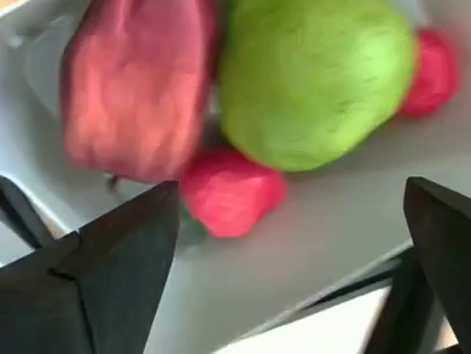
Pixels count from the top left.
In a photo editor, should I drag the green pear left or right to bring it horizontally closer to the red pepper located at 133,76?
Left.
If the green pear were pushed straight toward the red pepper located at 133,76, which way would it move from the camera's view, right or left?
Left.
